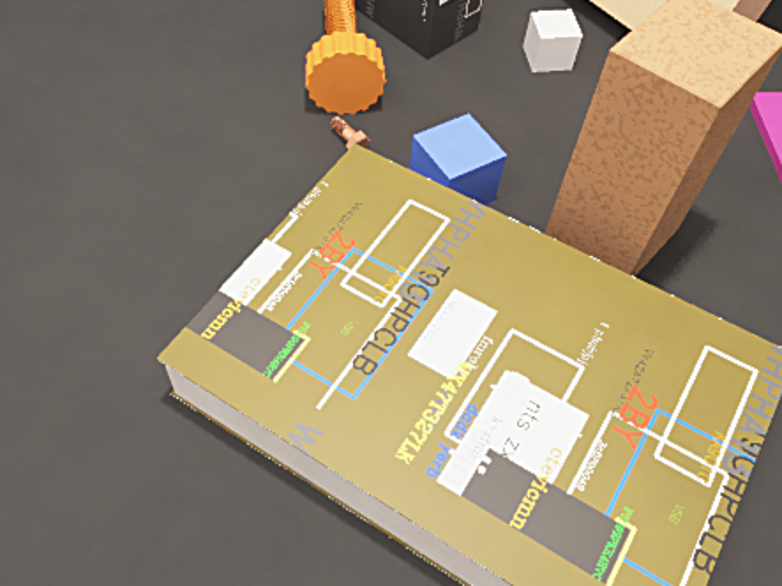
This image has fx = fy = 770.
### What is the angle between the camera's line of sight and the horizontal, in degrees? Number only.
55

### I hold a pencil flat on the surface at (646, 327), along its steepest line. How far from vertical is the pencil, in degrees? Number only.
90

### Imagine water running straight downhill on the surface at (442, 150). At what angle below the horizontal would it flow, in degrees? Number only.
1

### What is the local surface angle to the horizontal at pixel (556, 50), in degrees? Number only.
90

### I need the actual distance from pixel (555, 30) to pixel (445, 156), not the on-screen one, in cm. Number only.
14.6

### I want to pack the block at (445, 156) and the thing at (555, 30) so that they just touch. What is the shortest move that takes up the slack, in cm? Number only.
9.8

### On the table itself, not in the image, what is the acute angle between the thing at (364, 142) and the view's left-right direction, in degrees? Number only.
51

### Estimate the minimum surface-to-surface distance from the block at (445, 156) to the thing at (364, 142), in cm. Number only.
3.4

